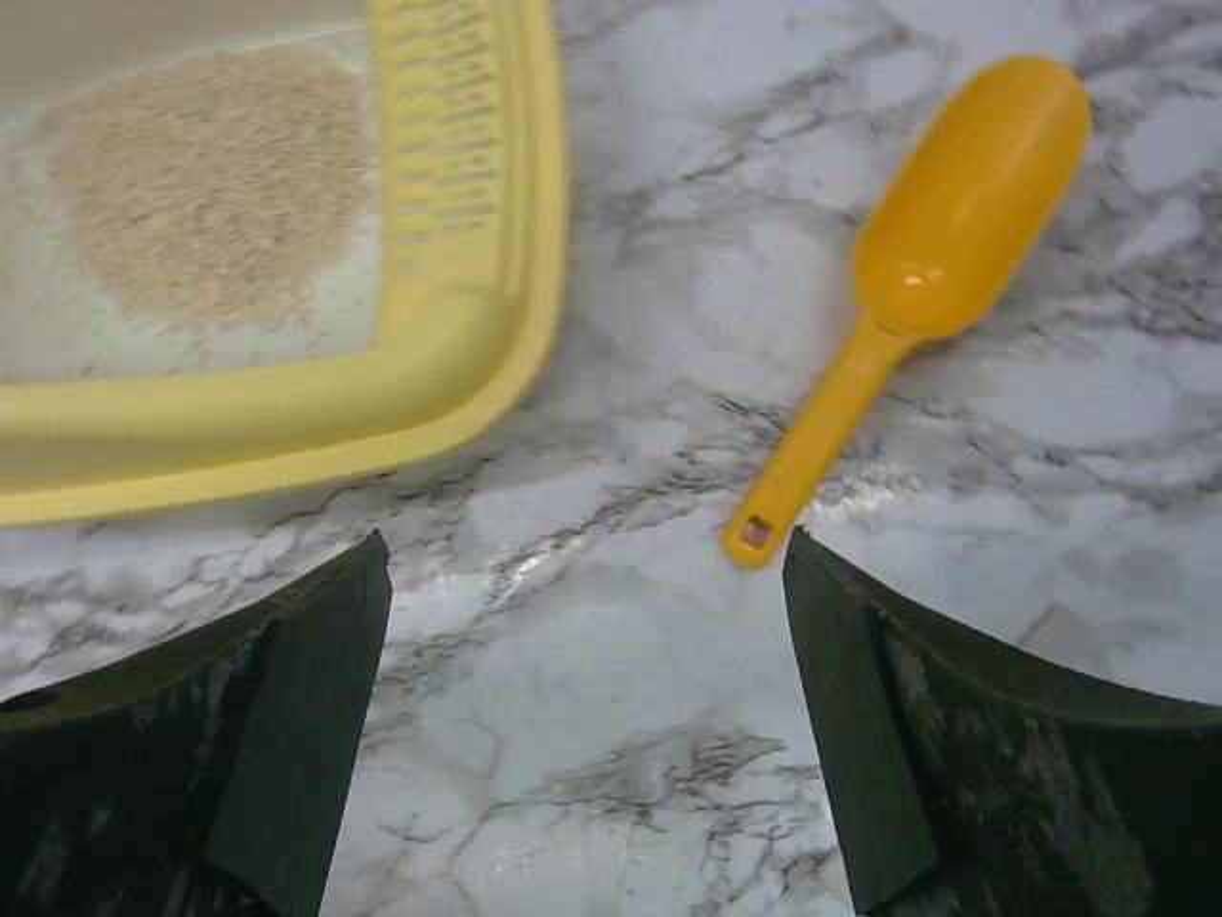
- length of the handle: 108 mm
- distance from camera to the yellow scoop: 286 mm
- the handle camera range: 296 mm
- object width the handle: 20 mm
